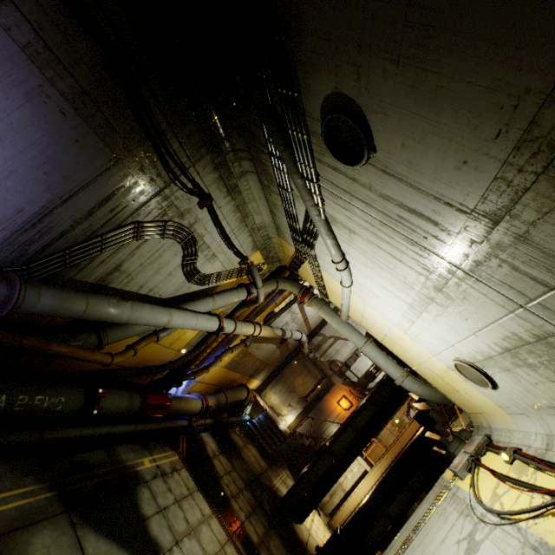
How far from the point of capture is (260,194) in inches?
297

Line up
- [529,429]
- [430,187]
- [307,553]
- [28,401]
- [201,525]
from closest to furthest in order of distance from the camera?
[430,187], [28,401], [529,429], [201,525], [307,553]

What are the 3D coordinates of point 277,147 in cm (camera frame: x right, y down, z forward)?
(1, -215, 460)

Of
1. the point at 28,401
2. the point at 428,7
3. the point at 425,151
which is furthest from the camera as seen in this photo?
the point at 28,401

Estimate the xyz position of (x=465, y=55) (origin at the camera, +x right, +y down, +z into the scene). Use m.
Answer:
(1.44, -1.69, 2.12)

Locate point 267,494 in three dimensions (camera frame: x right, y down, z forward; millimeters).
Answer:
(-423, 9223, 11781)

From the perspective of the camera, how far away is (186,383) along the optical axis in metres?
11.9

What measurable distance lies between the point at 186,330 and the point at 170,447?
12.0ft

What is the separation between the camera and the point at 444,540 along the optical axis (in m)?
5.50

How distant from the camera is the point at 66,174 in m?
4.45

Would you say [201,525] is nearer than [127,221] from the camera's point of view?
No

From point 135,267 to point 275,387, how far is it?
1694 centimetres

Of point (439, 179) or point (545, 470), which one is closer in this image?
point (439, 179)

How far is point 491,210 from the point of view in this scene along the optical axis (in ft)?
9.45

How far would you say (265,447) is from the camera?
15.8 meters

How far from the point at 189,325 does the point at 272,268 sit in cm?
473

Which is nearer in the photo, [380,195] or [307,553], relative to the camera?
[380,195]

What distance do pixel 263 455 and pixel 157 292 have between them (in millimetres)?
12221

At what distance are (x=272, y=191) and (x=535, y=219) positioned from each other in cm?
517

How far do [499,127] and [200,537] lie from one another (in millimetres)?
9747

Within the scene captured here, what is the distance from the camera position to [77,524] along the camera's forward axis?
16.0ft

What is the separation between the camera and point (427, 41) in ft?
7.33

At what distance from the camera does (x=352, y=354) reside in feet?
67.3
